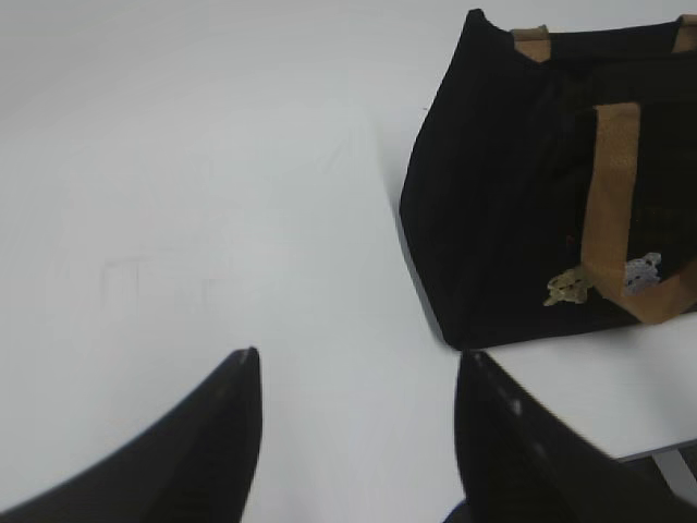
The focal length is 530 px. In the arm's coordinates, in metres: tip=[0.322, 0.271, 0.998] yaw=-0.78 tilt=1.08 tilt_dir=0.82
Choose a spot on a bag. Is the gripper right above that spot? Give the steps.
Bag: pixel (548, 207)
Where the gripper would land: (367, 515)
Gap right in the image ≈ 0.065 m
Gap up in the image ≈ 0.080 m
Image right, in the arm's axes = (cos(yaw), sin(yaw)) = (cos(-0.78), sin(-0.78)) = (0.711, -0.703)
Image up, in the arm's axes = (-sin(yaw), cos(yaw)) = (0.703, 0.711)
Move = gap right · image right + gap up · image up = 0.065 · (0.711, -0.703) + 0.080 · (0.703, 0.711) = (0.102, 0.011) m
Goal = tip + move = (0.322, 0.271) + (0.102, 0.011) = (0.424, 0.282) m
Distance to move = √(0.102² + 0.011²) = 0.103 m
Lined up (within 0.02 m)? 0.103 ≥ 0.02, so no
